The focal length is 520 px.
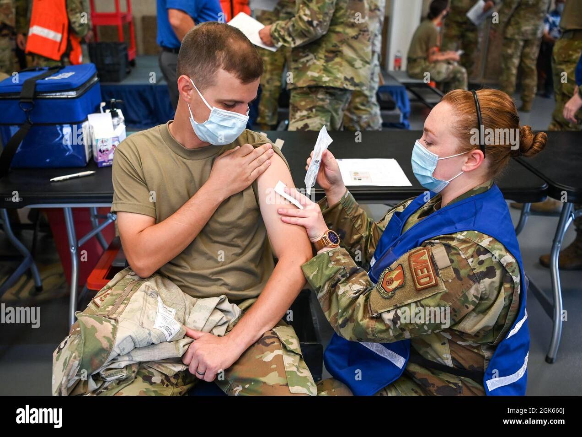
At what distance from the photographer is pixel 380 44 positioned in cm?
381

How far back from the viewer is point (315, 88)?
118 inches

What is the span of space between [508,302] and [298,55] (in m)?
2.19

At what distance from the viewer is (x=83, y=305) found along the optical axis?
2.50m

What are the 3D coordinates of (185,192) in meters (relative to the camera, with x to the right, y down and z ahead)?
(-0.31, -0.08, 1.52)

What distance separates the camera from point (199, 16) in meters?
3.29

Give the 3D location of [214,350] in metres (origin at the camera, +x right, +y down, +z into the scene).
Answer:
(-0.20, 0.34, 1.35)

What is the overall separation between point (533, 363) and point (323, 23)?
198 cm

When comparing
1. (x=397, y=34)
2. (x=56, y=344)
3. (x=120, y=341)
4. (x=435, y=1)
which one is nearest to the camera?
(x=120, y=341)

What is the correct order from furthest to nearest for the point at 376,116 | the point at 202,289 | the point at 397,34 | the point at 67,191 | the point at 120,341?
the point at 397,34, the point at 376,116, the point at 67,191, the point at 202,289, the point at 120,341

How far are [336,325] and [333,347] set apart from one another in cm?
22

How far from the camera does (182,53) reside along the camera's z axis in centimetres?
146

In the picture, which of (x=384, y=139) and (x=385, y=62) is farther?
(x=385, y=62)

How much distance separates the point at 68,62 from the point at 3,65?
2.60 ft

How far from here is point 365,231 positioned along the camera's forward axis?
5.58ft

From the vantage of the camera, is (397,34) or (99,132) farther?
(397,34)

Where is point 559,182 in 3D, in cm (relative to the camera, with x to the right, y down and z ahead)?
(107, -14, 208)

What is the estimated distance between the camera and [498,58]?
23.6 feet

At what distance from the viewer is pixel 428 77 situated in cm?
568

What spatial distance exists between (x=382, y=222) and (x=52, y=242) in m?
2.36

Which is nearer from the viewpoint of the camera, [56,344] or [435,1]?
[56,344]

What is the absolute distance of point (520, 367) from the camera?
130 cm
